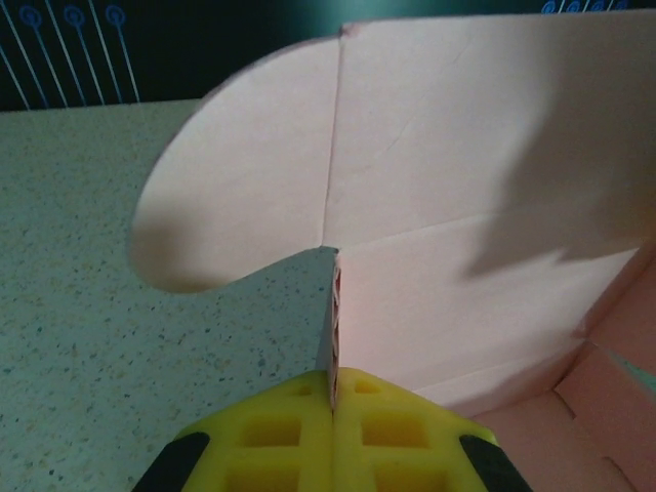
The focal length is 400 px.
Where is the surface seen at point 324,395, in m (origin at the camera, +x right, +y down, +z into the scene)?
(-0.001, 0.029, 0.077)

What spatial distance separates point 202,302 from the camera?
247mm

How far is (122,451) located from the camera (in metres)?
0.18

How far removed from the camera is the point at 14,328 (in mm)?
227

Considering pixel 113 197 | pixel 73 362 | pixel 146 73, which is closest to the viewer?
pixel 73 362

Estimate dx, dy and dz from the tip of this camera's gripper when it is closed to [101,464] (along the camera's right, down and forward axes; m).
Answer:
(-0.103, 0.065, 0.085)

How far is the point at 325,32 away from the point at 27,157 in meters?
0.33

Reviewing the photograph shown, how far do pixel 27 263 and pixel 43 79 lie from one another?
25.2 cm

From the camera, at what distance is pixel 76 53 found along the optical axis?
40.0 centimetres

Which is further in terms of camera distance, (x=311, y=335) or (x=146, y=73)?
(x=146, y=73)

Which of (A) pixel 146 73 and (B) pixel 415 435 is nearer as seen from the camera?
(B) pixel 415 435

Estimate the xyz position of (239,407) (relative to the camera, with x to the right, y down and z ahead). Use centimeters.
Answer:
(-1.6, 3.0, 7.3)

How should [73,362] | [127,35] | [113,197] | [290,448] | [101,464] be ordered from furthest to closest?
[127,35]
[113,197]
[73,362]
[101,464]
[290,448]

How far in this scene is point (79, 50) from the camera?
0.40m

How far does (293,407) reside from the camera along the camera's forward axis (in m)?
0.07

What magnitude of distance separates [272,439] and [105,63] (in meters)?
0.47

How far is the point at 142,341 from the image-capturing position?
22.5 cm

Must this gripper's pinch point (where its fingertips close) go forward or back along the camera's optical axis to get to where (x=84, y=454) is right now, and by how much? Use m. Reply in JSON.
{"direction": "forward", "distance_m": 0.088}

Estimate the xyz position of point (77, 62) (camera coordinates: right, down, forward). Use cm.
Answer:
(-25.7, -18.8, 40.5)

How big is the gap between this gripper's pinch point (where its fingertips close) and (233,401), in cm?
12.9

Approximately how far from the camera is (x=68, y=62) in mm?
403

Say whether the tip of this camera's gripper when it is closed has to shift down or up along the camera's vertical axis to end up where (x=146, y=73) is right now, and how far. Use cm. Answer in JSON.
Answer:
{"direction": "up", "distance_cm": 22.1}

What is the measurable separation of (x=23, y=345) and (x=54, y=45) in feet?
1.06

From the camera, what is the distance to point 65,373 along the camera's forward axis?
209 mm

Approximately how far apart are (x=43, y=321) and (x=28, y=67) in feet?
1.01

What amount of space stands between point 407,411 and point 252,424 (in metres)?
0.03
